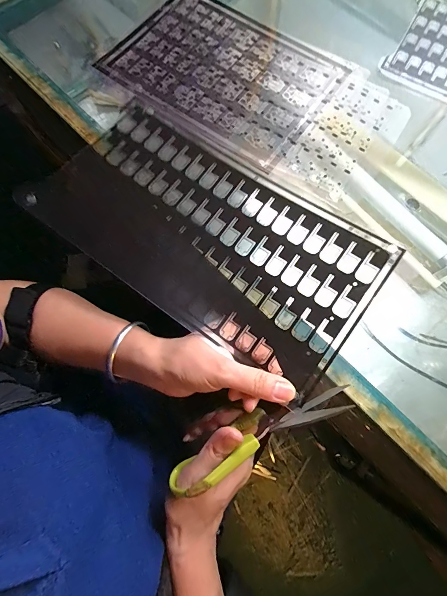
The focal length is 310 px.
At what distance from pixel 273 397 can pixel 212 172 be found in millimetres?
213

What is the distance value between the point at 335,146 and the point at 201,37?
219mm

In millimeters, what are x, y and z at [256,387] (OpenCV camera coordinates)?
(26, 69, 238)

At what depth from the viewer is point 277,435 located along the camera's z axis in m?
0.966

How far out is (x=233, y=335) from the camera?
0.261m

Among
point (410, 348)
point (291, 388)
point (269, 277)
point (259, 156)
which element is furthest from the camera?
point (410, 348)

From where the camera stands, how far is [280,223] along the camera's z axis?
280 mm

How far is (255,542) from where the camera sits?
2.992ft

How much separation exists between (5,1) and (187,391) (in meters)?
0.540

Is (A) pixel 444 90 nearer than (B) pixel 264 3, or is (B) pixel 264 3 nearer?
(A) pixel 444 90

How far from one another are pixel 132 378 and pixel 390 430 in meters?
0.234

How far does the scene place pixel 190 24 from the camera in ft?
1.255

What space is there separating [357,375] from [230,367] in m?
0.125

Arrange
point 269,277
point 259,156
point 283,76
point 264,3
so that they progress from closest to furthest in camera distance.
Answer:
point 269,277, point 259,156, point 283,76, point 264,3

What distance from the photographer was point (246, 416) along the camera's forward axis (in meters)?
0.275

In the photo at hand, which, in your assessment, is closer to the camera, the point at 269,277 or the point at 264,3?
the point at 269,277

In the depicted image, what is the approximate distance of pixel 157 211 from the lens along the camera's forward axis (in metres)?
0.286

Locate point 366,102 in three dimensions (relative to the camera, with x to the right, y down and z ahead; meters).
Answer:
(0.165, -0.225, 0.354)

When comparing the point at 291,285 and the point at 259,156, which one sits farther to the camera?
the point at 259,156

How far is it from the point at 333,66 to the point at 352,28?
48.0 centimetres

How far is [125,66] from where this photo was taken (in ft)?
1.198

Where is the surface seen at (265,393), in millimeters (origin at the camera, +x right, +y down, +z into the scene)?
(32, 74, 239)

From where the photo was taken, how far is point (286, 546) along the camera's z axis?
0.912 meters
